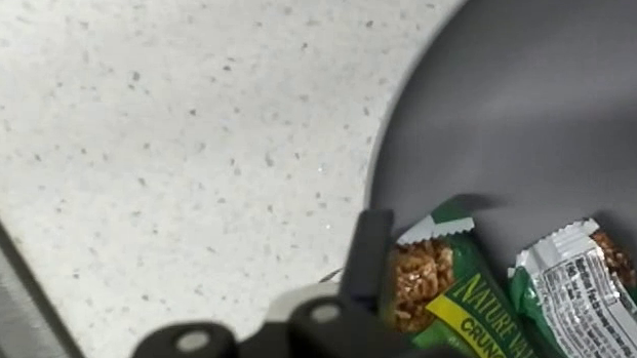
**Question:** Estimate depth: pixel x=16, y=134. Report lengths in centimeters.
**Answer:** 28.7 cm

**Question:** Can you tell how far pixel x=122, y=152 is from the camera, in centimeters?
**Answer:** 28.5 cm

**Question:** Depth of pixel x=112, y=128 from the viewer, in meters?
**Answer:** 0.280 m

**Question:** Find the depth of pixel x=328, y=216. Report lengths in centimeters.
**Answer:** 28.6 cm

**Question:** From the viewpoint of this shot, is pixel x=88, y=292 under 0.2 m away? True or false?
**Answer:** false

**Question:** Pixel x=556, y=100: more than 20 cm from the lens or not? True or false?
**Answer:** true

